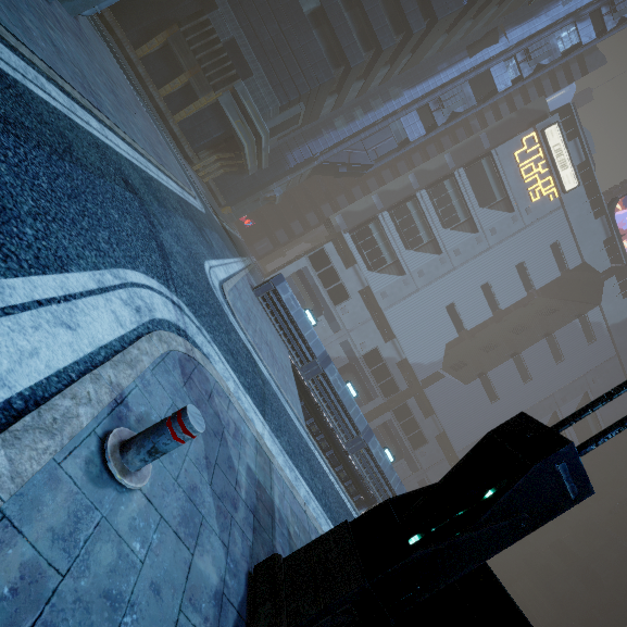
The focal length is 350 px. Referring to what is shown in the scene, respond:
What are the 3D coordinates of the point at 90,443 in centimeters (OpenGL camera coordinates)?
(-149, -87, -233)

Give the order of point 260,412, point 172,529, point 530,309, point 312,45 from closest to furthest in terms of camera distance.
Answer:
1. point 172,529
2. point 260,412
3. point 312,45
4. point 530,309

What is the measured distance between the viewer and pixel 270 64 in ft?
86.8

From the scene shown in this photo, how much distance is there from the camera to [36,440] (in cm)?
194

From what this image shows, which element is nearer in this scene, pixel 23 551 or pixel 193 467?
pixel 23 551

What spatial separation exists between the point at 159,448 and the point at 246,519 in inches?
77.4

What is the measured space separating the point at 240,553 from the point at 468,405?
56437 mm

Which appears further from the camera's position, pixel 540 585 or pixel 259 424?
pixel 540 585

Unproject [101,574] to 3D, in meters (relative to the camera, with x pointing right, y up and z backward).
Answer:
(-1.15, -1.42, -1.90)

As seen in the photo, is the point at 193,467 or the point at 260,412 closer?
the point at 193,467

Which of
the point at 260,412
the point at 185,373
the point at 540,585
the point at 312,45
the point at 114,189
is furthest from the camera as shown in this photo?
the point at 540,585

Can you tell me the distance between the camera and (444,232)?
48.0 meters

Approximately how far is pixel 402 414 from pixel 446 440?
32.8 ft

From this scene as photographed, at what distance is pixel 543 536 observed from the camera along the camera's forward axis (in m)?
56.1

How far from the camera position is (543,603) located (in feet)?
158

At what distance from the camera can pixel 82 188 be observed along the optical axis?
458 centimetres

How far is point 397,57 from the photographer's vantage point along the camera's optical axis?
3073 cm

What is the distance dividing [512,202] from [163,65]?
4542cm

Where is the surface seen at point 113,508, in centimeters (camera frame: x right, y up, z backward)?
(-127, -124, -222)

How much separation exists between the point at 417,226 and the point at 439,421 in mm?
28833

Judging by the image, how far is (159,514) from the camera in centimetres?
259

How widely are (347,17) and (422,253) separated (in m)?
28.5

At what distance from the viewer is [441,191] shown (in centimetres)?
4764
